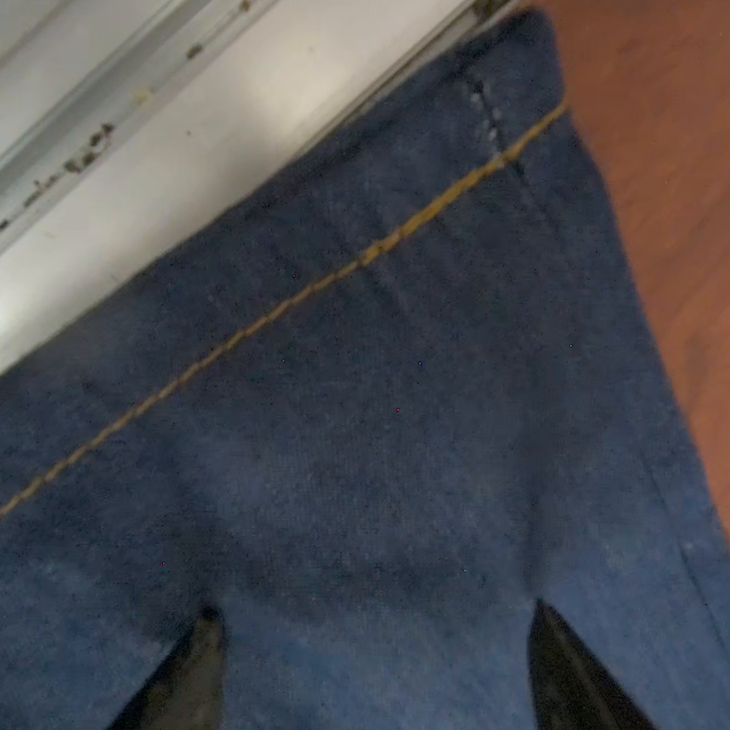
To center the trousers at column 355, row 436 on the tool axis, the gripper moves 0 centimetres to the left and 3 centimetres up.
